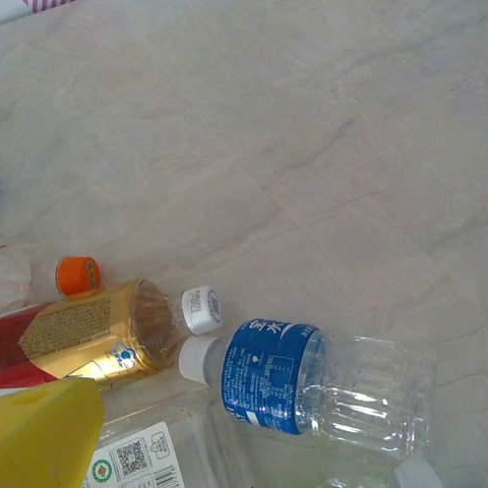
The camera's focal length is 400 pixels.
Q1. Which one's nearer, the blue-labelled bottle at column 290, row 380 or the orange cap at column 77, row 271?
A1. the blue-labelled bottle

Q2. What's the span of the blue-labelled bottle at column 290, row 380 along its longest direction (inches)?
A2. ~6 inches

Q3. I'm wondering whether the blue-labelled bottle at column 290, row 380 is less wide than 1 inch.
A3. no

